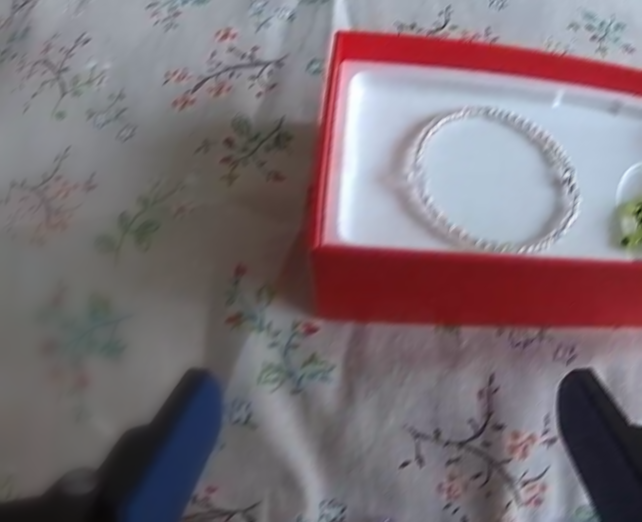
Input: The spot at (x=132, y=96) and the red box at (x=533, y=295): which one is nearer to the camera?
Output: the red box at (x=533, y=295)
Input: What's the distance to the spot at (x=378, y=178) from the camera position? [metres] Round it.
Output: approx. 0.17m
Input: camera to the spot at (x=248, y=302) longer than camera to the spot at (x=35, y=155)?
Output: no
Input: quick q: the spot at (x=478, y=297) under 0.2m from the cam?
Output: yes
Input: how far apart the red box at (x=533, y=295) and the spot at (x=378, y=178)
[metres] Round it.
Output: approx. 0.07m
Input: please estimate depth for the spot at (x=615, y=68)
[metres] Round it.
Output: approx. 0.17m
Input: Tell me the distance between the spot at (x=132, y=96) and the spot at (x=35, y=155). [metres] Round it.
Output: approx. 0.06m
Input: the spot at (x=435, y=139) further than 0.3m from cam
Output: no
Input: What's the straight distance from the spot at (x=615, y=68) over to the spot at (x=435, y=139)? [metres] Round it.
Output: approx. 0.08m
